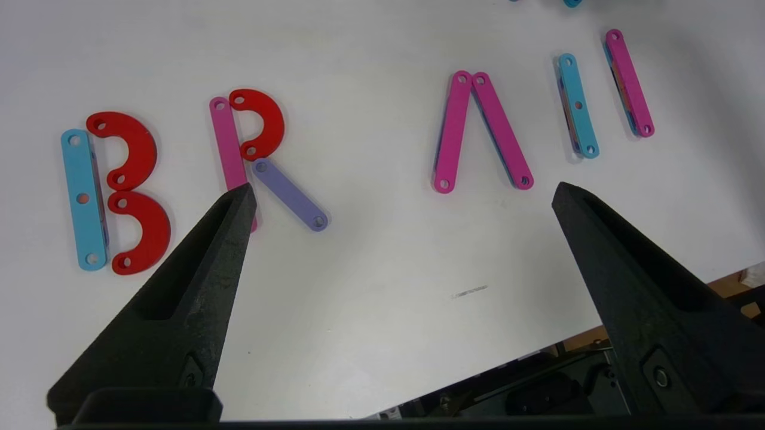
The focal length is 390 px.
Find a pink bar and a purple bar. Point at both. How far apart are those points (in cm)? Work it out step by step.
Pink bar: at (229, 152), depth ≈ 34.9 cm
Purple bar: at (289, 194), depth ≈ 35.1 cm
Gap in the image plane ≈ 6.6 cm
Depth gap = 35.1 - 34.9 = 0.2 cm
Total distance = √(gap in the image plane² + depth gap²) = √(6.6² + 0.2²) = 6.6 cm
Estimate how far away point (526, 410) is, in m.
0.43
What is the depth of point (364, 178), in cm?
37.1
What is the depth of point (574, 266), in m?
0.39
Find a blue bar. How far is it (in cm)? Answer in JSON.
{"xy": [83, 200], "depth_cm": 31.9}
